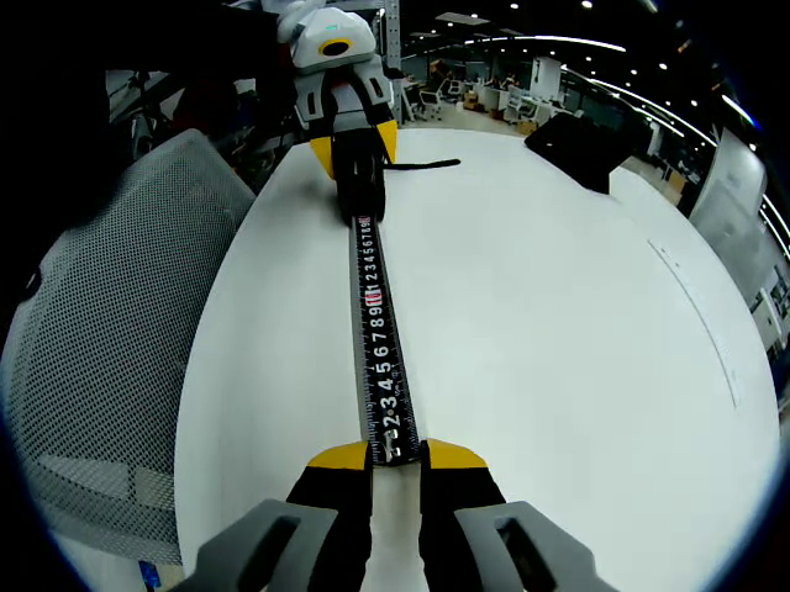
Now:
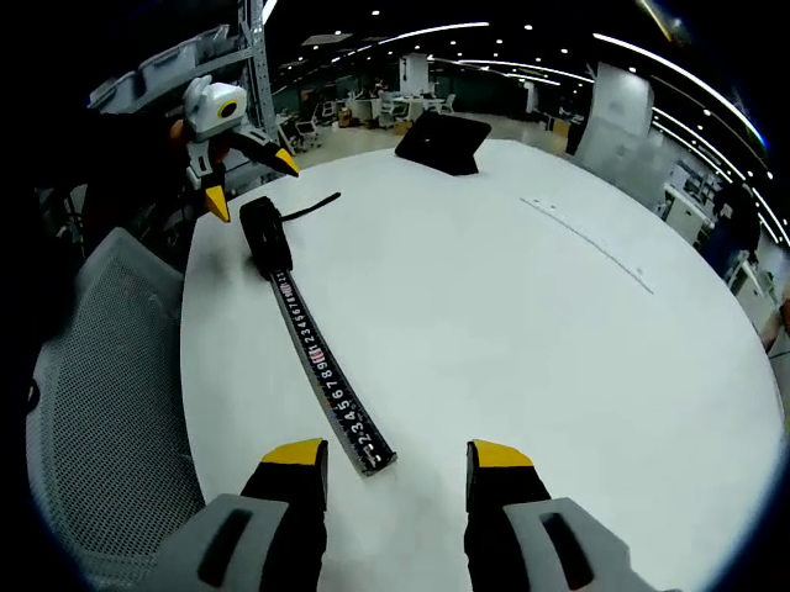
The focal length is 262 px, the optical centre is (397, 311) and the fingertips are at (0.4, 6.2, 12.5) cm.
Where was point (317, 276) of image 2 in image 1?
[406, 232]
